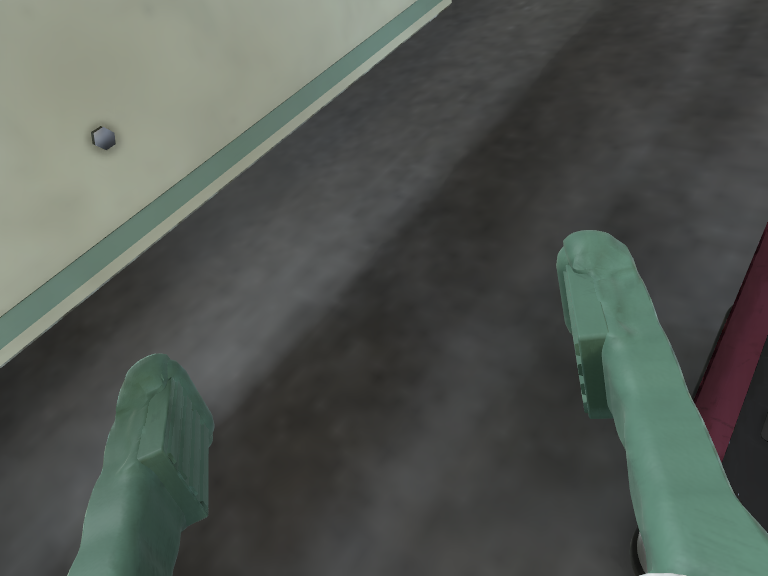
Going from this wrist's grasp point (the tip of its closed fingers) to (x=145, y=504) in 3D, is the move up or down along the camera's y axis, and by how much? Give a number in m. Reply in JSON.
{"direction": "down", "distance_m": 0.028}

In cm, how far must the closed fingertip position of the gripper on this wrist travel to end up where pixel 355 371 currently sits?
65.8

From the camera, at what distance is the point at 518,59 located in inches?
52.71

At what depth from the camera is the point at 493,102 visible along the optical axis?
1.222 meters

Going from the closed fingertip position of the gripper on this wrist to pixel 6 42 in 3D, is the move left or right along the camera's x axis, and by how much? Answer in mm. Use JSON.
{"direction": "left", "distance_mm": 194}

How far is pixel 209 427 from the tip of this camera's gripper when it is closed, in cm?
5.2

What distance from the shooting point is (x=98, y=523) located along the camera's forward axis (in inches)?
3.52

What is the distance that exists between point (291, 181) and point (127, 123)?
2.959 feet

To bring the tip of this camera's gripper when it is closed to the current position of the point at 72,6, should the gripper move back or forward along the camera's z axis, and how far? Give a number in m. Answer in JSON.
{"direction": "forward", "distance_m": 0.137}

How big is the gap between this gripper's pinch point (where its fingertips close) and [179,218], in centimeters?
28.0

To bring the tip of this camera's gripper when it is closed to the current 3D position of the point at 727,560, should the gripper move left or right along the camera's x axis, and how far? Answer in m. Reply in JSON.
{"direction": "right", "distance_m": 0.041}

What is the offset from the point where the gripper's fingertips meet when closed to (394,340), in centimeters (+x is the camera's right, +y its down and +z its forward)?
(2.0, 7.2, 66.8)

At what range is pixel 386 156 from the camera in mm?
1174

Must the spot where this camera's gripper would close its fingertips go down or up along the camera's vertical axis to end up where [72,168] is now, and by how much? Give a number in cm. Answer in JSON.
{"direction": "up", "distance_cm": 8.6}

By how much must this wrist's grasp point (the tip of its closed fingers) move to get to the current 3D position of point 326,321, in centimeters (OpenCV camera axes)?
(-9.9, 4.6, 73.2)

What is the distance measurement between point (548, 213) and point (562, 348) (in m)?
0.302

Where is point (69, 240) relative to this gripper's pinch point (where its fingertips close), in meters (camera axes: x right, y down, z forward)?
(-0.196, -0.044, 0.175)

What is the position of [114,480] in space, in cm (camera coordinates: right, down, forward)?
(-5.4, 3.8, 9.8)

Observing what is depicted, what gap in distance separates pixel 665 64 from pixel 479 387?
0.957 meters

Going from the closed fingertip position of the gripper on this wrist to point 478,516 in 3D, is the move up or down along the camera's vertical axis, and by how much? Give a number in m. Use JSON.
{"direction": "down", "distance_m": 0.264}
